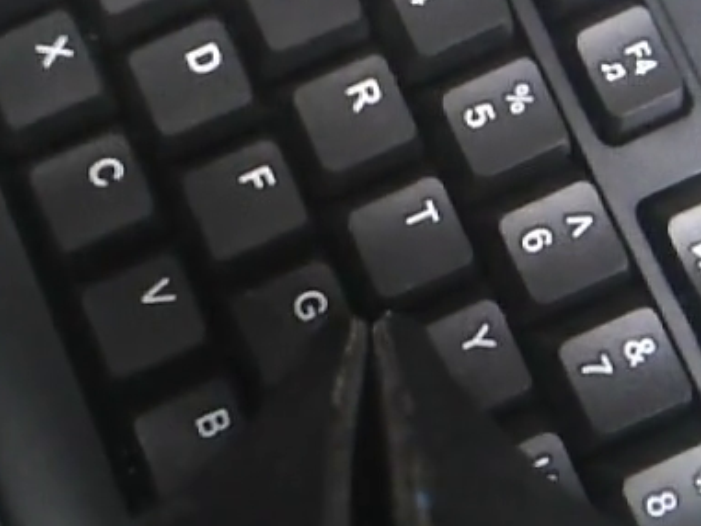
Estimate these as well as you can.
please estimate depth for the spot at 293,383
96 mm
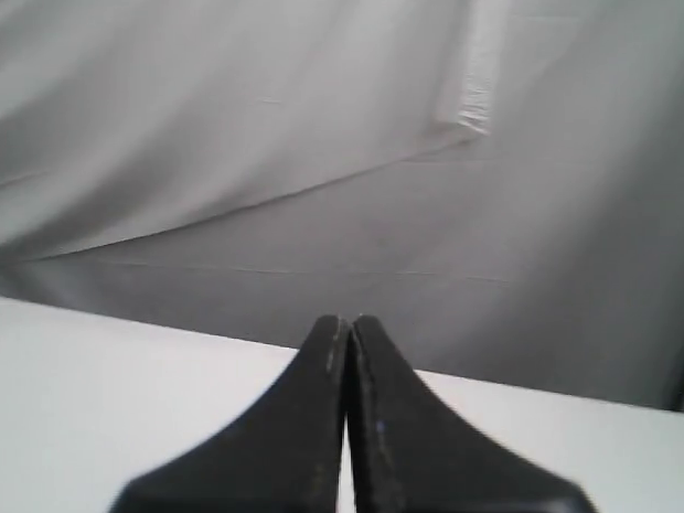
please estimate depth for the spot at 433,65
887 mm
